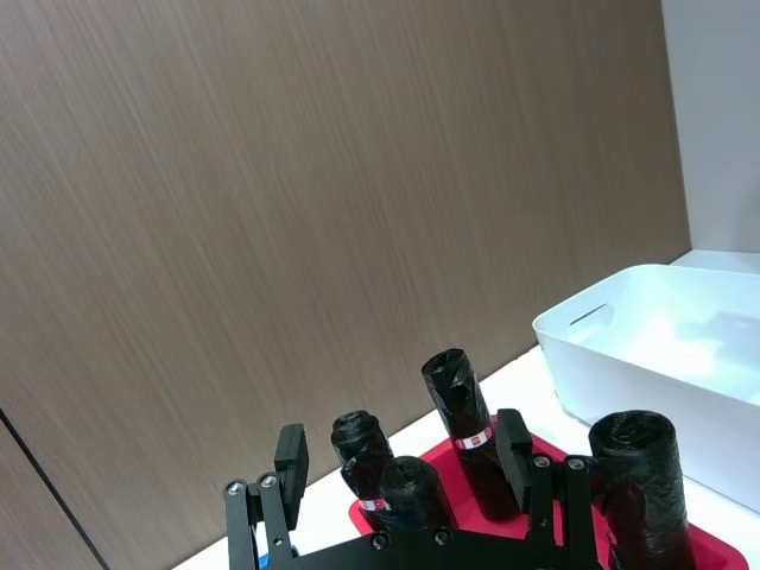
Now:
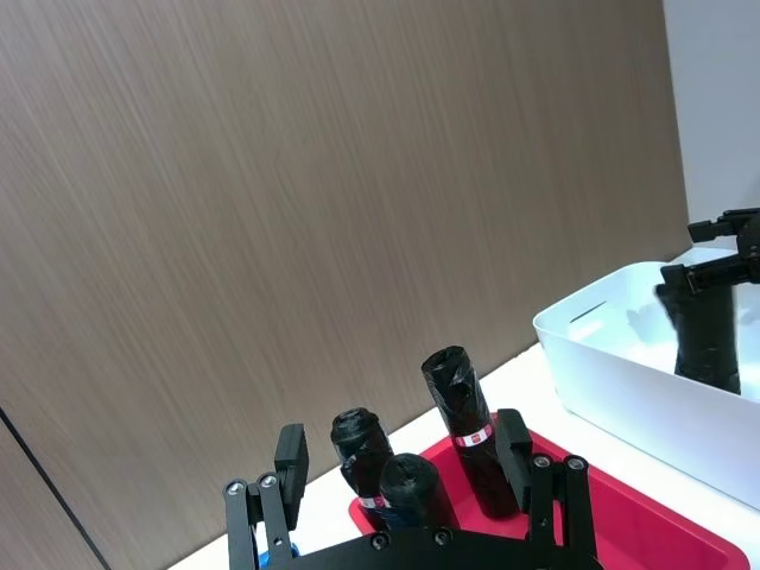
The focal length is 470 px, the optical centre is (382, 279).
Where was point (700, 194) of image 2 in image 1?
[699, 198]
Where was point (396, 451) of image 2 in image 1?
[396, 454]
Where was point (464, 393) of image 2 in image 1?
[464, 396]
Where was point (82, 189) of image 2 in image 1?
[83, 192]
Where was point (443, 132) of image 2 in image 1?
[443, 134]
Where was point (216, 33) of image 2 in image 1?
[217, 37]
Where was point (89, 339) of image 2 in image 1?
[90, 341]
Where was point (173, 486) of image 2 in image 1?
[174, 488]
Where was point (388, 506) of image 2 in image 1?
[388, 508]
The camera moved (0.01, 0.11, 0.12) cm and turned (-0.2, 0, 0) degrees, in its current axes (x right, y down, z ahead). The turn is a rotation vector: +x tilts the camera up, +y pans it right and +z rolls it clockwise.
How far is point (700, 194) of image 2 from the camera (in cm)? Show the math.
Same point in image 1: (699, 198)
Lens distortion: small
Without the rotation = (699, 198) rotated by (0.2, 0, 0) degrees = (699, 196)
Disparity in y = 196 − 194 = 2 px, too small to triangulate
Depth ≈ 80.8 cm
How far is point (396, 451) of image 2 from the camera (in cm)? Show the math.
Same point in image 1: (396, 454)
Lens distortion: small
Without the rotation = (396, 454) rotated by (0.2, 0, 0) degrees = (396, 452)
Disparity in y = 452 − 451 = 1 px, too small to triangulate
Depth ≈ 58.9 cm
